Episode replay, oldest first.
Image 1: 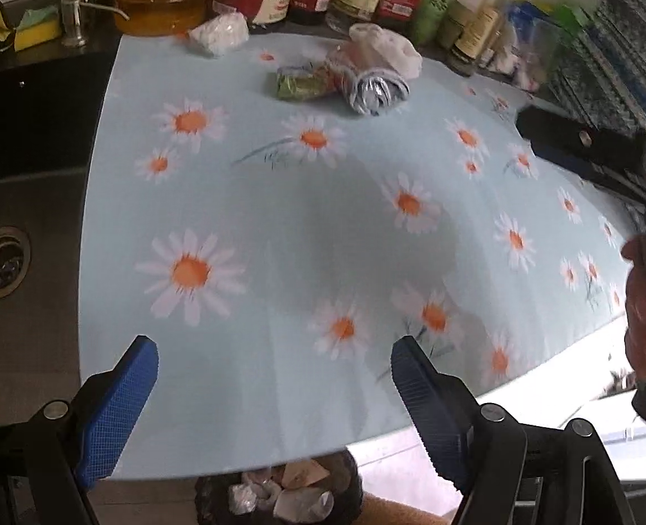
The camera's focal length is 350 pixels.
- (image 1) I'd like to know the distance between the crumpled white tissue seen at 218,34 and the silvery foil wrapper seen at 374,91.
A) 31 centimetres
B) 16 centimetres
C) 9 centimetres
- B
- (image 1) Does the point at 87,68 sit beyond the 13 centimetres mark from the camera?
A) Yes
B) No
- A
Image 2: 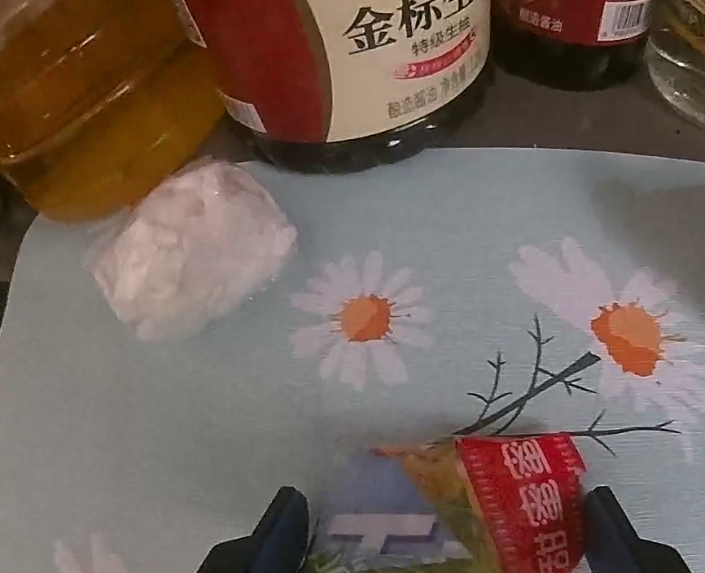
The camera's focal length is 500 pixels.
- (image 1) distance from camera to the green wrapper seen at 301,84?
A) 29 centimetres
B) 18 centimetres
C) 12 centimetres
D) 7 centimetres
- A
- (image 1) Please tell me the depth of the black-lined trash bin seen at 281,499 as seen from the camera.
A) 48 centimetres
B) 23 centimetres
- A
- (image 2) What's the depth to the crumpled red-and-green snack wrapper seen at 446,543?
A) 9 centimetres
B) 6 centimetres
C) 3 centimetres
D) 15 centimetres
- A
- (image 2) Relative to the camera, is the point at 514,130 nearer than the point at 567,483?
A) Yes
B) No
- B
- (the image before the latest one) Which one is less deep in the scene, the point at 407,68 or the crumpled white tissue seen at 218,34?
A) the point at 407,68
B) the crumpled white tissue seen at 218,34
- B
